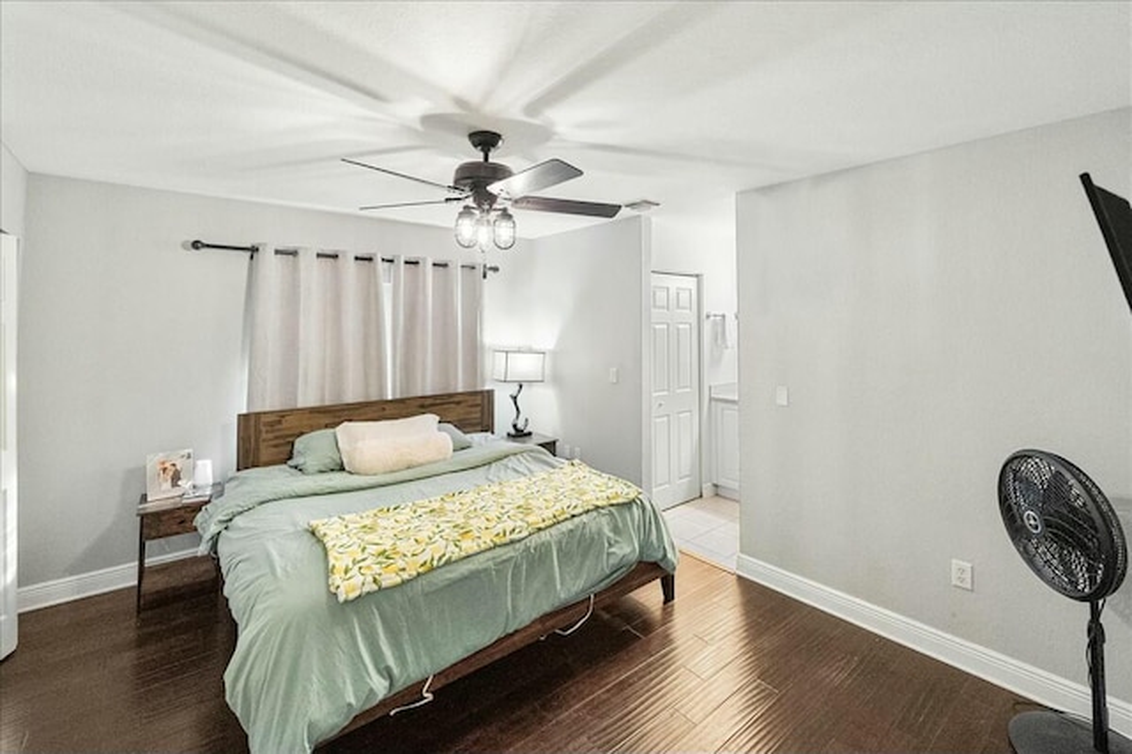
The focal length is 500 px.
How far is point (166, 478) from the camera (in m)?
3.102
